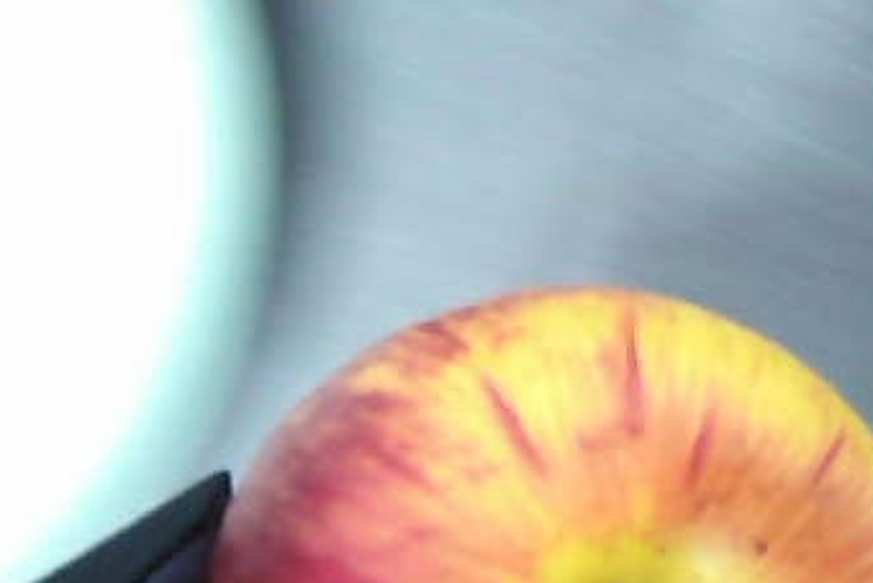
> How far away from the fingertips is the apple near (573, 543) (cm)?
approx. 3.8 centimetres
